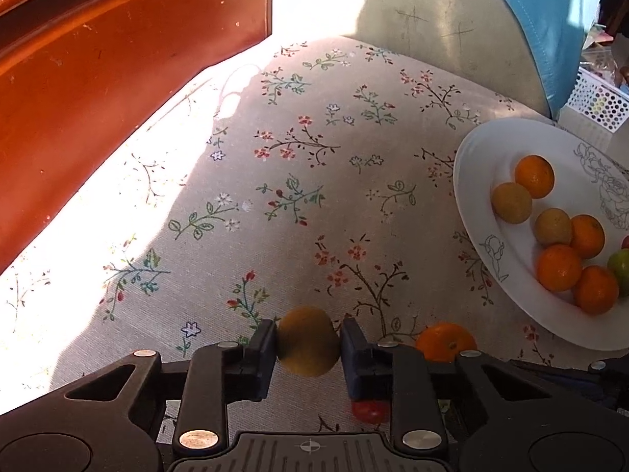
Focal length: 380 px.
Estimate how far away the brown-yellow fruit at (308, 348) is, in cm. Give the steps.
True size: about 2.7 cm
Endpoints: (308, 306), (308, 376)
Size in pixels = 376 - 306 = 70 px
Distance from the camera = focal length * true size / size in pixels = 380 * 2.7 / 70 = 14.7 cm
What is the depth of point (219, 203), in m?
0.237
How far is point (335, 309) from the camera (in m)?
0.201
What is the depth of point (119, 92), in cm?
24.1
